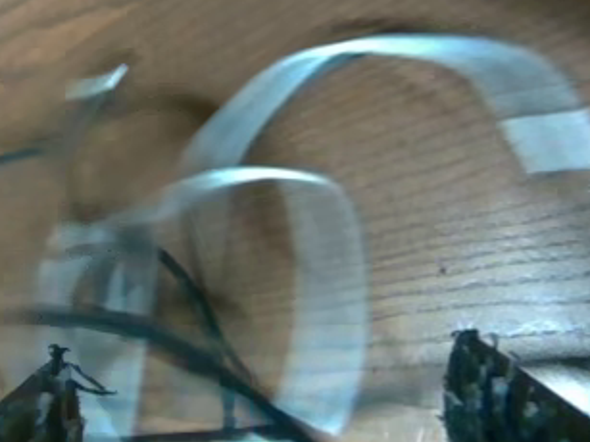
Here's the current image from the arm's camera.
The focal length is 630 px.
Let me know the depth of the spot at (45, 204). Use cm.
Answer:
around 29.9 cm
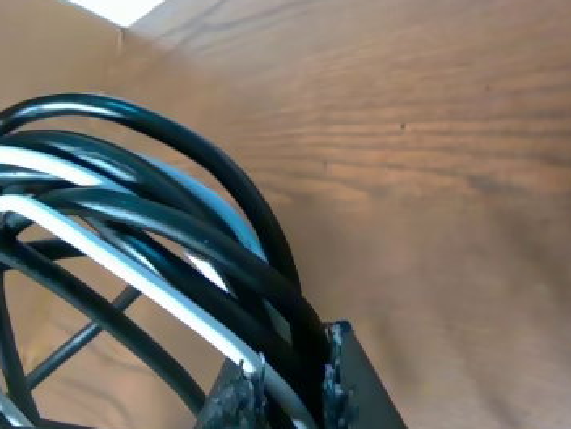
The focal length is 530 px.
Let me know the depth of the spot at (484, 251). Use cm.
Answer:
around 30.5 cm
